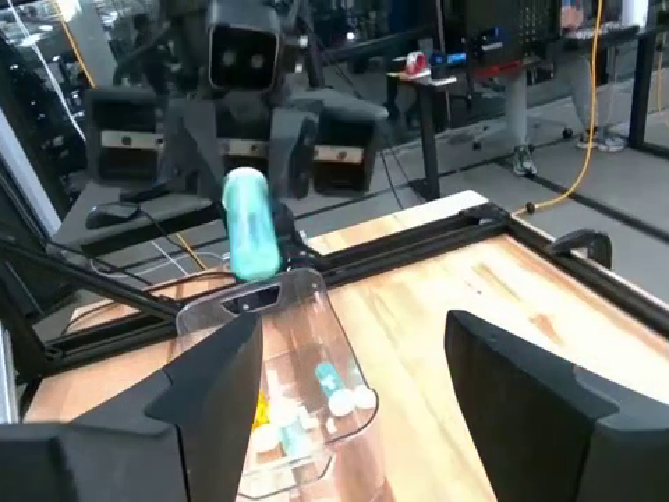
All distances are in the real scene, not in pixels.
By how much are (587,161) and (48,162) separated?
3774 mm

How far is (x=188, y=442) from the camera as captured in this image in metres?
0.060

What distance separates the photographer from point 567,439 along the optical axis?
0.208 feet

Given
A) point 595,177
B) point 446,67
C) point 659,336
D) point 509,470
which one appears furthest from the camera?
point 595,177

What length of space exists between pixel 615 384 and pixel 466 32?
7.648 ft

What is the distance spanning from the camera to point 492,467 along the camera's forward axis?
8.4 centimetres

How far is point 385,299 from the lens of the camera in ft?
2.071

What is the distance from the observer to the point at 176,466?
0.185 ft

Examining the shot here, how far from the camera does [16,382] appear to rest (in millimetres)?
609

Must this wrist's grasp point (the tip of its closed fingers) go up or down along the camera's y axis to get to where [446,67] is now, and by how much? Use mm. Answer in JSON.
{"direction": "up", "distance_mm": 980}

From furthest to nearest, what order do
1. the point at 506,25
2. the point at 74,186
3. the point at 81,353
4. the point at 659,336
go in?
the point at 74,186
the point at 506,25
the point at 81,353
the point at 659,336

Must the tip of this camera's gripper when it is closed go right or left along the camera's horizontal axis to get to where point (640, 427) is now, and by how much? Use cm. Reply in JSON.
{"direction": "right", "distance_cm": 3.1}

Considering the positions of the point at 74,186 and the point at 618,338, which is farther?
the point at 74,186

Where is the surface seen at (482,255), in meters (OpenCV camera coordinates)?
(0.219, 0.007, 0.676)

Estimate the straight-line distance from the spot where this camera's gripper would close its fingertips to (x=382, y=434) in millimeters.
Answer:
367

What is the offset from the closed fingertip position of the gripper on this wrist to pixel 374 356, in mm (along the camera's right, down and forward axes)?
(40, 106, 426)

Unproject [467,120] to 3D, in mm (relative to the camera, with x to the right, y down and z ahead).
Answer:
(1093, -1075, 3748)

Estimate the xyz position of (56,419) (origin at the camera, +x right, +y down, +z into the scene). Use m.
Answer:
(-0.361, 0.218, 0.566)

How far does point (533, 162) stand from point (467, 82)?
1.087 m

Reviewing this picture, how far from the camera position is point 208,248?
8.358 ft

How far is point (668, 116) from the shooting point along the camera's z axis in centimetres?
325.5

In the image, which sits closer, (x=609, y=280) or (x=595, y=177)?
(x=609, y=280)

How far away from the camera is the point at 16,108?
3.101m

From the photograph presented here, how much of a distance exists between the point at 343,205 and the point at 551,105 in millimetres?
2186

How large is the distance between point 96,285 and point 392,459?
0.439 metres

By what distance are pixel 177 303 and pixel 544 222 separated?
2.142 meters

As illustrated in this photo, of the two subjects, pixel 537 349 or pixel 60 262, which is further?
pixel 60 262
